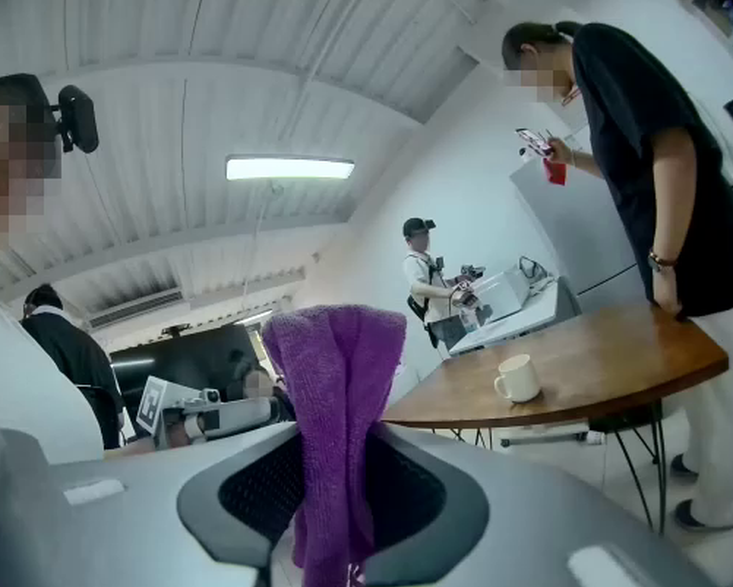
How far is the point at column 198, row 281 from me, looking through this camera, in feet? 10.0
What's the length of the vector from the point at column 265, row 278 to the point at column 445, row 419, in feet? 14.7
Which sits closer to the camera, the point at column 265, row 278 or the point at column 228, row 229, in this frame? point at column 228, row 229
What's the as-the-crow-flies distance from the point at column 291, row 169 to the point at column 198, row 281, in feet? 8.7
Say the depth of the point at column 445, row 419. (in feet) 2.0
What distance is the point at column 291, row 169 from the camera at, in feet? 5.7
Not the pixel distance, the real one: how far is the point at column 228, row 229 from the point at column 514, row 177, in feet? 9.5
